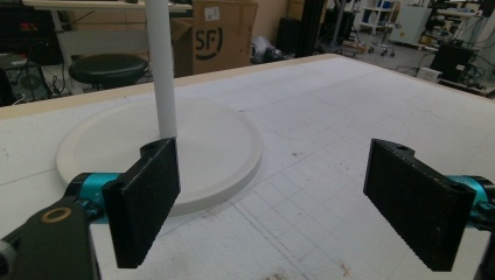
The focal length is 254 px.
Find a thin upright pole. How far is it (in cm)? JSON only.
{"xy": [161, 70], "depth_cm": 23.8}
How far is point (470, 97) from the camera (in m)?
0.57
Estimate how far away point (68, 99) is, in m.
0.37
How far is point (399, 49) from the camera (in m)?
4.05
